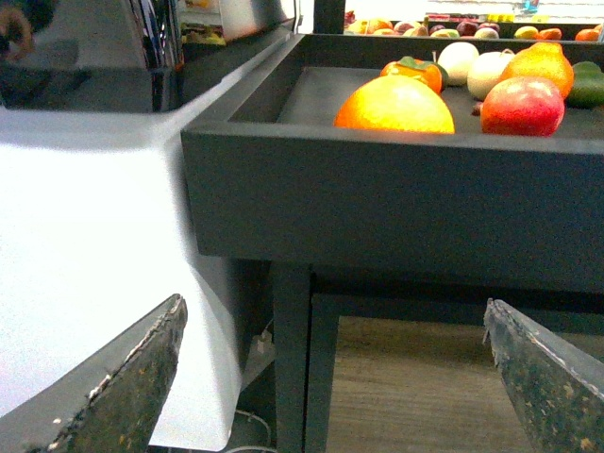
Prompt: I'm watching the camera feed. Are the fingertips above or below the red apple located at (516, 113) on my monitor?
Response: below

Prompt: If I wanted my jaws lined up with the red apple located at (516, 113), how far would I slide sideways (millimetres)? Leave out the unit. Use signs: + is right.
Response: +189

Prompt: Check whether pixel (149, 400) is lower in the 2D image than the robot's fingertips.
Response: yes

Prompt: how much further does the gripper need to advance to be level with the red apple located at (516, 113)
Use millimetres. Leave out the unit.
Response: 273

